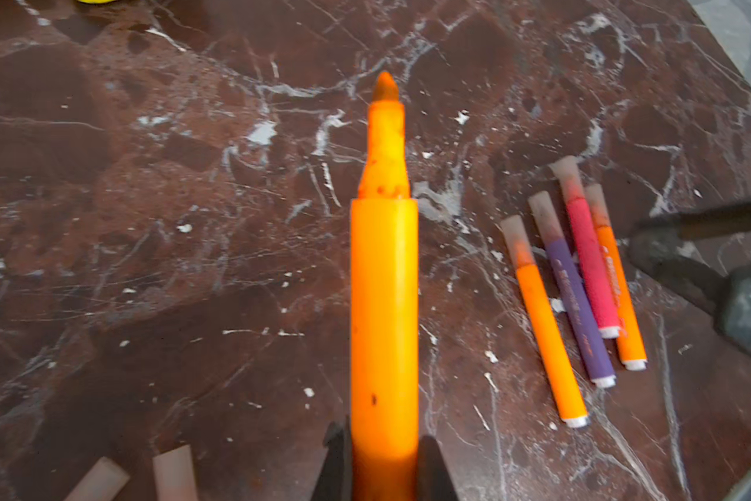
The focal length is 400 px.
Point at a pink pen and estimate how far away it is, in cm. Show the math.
Pixel: (595, 276)
Edge pixels: (562, 158), (612, 338)
Apparent size = √((612 - 562)² + (338 - 158)²) = 187 px
Physical size ≈ 13.6 cm
Depth = focal length · physical size / apparent size = 400 · 13.6 / 187 = 29.1 cm
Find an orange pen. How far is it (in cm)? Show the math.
Pixel: (384, 211)
Edge pixels: (351, 331), (417, 331)
Apparent size = 417 - 351 = 66 px
Physical size ≈ 1.4 cm
Depth = focal length · physical size / apparent size = 400 · 1.4 / 66 = 8.5 cm
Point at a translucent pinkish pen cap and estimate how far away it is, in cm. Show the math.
Pixel: (564, 166)
Edge pixels: (561, 157), (578, 198)
Apparent size = √((578 - 561)² + (198 - 157)²) = 44 px
Physical size ≈ 3.4 cm
Depth = focal length · physical size / apparent size = 400 · 3.4 / 44 = 30.9 cm
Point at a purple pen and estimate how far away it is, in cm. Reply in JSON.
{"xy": [580, 314], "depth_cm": 27.6}
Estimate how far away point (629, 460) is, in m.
0.261
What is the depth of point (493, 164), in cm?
31.7
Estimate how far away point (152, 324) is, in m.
0.211
